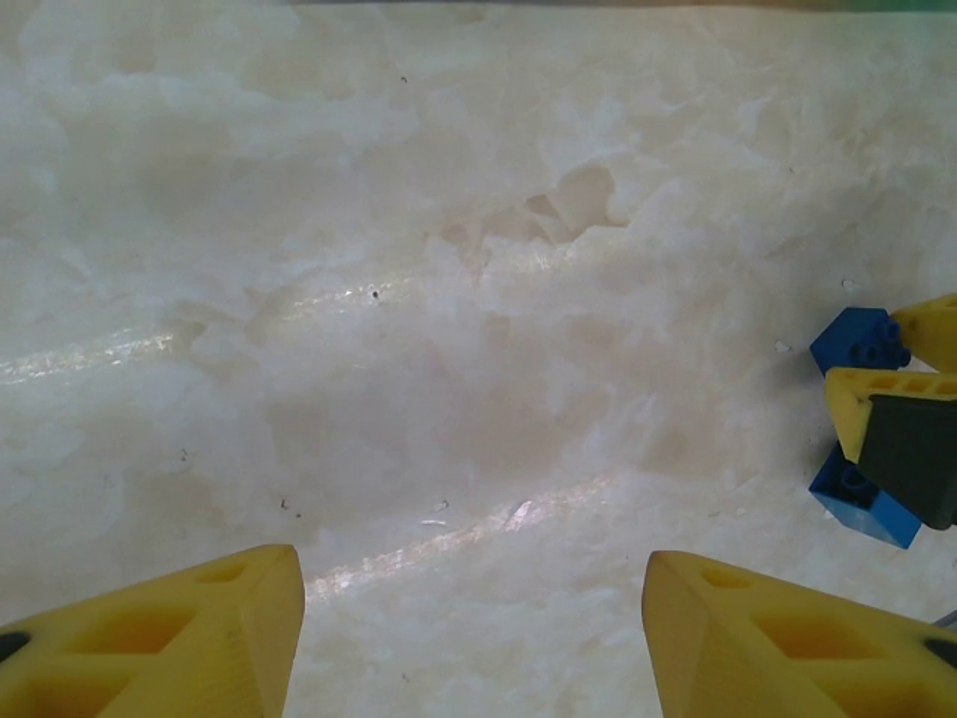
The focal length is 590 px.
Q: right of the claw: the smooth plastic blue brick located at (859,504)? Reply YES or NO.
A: YES
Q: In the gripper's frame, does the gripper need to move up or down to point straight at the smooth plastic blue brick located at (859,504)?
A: down
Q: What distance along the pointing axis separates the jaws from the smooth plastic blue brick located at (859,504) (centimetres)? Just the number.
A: 15.1
